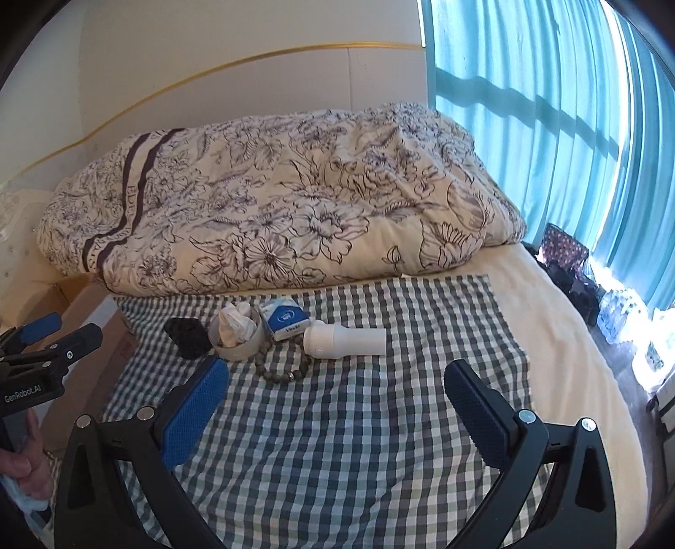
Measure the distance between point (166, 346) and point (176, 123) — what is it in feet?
3.895

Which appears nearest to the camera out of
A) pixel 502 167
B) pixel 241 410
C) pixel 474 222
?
pixel 241 410

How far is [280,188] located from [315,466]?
506mm

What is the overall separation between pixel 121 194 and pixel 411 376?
957 mm

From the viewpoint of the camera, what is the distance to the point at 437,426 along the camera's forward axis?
0.742ft

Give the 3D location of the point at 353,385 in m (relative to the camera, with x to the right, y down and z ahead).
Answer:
(0.018, 0.114, 0.277)

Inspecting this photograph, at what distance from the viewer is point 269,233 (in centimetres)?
42.0

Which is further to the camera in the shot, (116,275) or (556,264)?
(556,264)

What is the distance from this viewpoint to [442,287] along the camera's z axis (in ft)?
1.229

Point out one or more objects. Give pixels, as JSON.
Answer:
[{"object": "bed", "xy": [561, 338]}]

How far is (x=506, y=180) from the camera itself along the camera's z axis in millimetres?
1107

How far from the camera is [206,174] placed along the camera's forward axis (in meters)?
0.617

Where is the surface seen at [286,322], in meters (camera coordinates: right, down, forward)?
(-0.067, 0.051, 0.340)

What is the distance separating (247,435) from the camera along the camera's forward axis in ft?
0.781

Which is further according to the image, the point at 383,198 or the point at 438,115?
the point at 438,115

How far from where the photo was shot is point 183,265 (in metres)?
0.420

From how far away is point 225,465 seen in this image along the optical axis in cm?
20.6

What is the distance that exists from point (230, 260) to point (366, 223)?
0.232 metres
